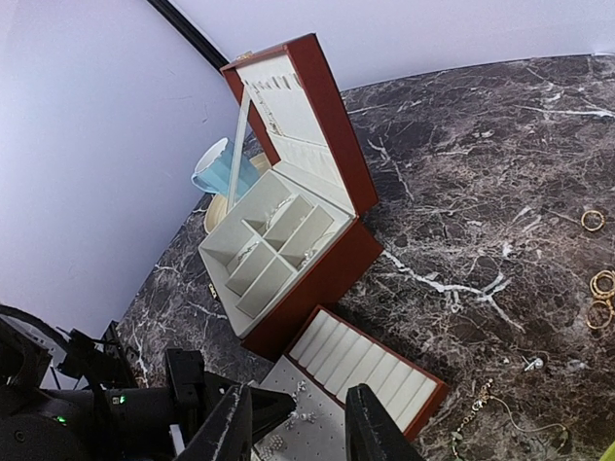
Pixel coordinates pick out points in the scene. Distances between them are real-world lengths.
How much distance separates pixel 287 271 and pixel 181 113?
1.997 feet

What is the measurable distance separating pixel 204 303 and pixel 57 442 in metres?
0.411

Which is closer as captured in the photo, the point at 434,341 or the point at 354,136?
the point at 434,341

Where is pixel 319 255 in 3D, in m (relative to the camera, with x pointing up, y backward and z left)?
(-0.024, -0.320, -0.012)

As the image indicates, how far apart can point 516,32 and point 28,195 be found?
99.2 cm

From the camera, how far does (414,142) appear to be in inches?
16.80

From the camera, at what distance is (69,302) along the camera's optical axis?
0.656m

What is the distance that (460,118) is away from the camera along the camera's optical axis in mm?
396

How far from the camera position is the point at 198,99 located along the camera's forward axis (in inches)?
32.20

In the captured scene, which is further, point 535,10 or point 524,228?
point 535,10

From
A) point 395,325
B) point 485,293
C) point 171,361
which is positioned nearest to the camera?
point 171,361

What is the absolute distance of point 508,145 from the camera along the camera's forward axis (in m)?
0.321

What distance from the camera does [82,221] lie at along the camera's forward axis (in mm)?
665

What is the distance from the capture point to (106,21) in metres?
0.619

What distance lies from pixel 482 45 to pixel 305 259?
0.438 m

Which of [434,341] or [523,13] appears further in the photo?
[523,13]

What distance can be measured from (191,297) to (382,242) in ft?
1.166

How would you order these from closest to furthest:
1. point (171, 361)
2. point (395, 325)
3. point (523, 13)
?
point (171, 361) → point (395, 325) → point (523, 13)

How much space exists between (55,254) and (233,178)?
0.520 metres

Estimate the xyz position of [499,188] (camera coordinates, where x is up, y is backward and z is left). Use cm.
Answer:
(4.3, -30.1, -19.6)

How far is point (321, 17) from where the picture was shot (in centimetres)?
55.1

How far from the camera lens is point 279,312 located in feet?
1.050

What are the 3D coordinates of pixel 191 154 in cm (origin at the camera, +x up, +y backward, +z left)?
(20.2, -82.9, 30.6)
